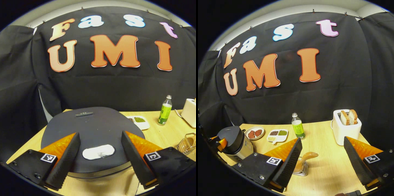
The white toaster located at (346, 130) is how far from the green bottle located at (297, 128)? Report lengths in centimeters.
The distance from the green bottle located at (297, 128) to the white toaster located at (346, 130) is 28.3 cm.
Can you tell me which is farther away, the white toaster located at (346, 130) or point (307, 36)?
From the camera's viewpoint, the farther of the white toaster located at (346, 130) and point (307, 36) is point (307, 36).
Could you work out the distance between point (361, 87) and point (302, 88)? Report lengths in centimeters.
Point (361, 87) and point (302, 88) sit about 51.3 cm from each other.
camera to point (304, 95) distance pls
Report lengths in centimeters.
In this image, the depth of point (304, 95) is roughly 70.3 cm.
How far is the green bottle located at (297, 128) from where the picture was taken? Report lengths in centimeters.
The camera is separated from the green bottle located at (297, 128) by 49.7 cm.
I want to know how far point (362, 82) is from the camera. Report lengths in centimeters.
The distance between the lens and point (362, 82) is 57.2 cm.
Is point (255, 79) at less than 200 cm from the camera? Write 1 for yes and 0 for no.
1
